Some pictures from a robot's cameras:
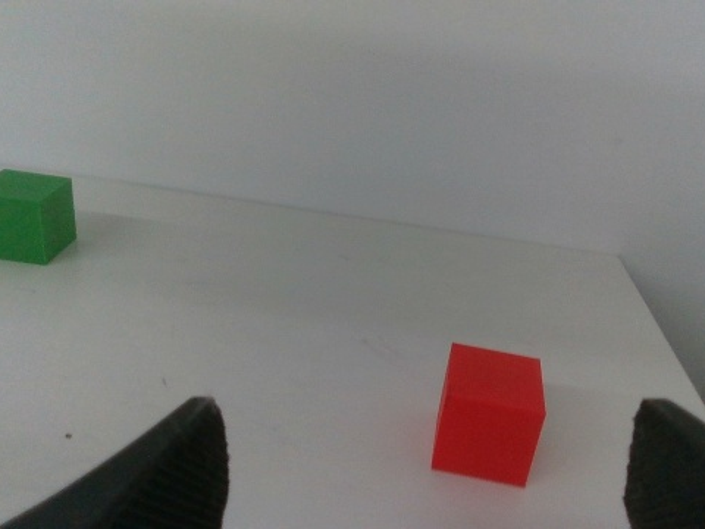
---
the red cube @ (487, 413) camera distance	32.4 cm
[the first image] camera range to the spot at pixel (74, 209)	53.6 cm
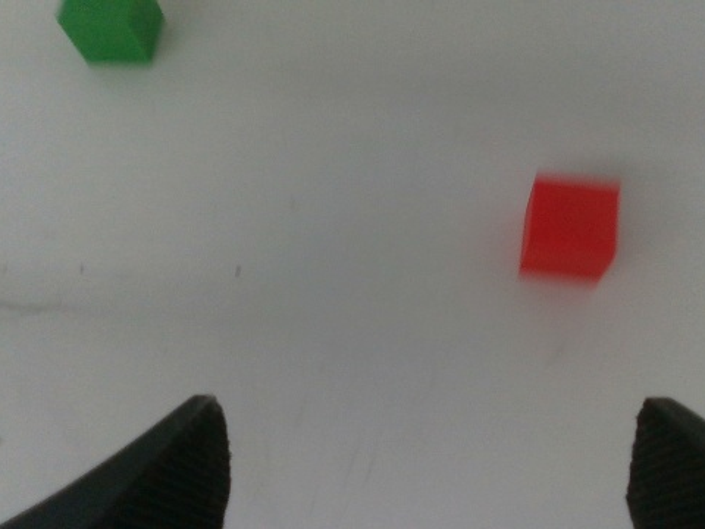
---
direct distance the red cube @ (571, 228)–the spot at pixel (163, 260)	26.0 cm
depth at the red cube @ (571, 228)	37.2 cm
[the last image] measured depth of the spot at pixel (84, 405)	41.4 cm
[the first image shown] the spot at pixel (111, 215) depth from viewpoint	58.9 cm
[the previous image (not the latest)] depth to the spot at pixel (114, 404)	36.6 cm
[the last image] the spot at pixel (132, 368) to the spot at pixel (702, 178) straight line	38.4 cm
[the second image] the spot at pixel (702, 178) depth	42.6 cm
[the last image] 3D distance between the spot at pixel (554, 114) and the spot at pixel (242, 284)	24.3 cm
